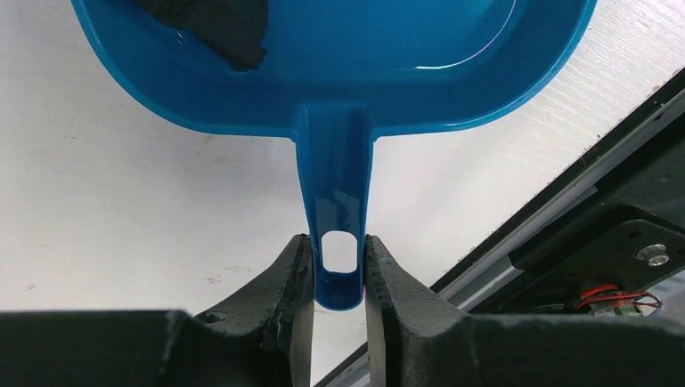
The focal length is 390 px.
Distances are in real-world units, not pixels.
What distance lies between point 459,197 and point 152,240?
0.152 metres

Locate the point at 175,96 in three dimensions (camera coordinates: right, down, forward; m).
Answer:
(-0.045, -0.026, 0.105)

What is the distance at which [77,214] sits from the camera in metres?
0.179

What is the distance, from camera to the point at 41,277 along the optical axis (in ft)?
0.704

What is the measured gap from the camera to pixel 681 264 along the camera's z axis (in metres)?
0.210

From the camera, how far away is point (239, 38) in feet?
0.362

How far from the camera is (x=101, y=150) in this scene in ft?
0.502

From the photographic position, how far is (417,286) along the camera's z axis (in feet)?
0.309

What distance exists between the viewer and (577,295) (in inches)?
9.15

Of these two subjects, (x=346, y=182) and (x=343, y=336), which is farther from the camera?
(x=343, y=336)

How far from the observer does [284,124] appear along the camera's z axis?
0.340ft

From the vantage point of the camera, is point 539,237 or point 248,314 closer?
point 248,314

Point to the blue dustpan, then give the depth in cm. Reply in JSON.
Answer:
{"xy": [338, 60], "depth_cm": 12.0}

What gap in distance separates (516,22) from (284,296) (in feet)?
0.325

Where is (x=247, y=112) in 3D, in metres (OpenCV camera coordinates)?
(-0.026, -0.022, 0.108)

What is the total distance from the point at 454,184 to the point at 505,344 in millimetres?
146

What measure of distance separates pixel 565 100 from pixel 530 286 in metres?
0.135

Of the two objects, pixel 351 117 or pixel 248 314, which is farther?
pixel 351 117
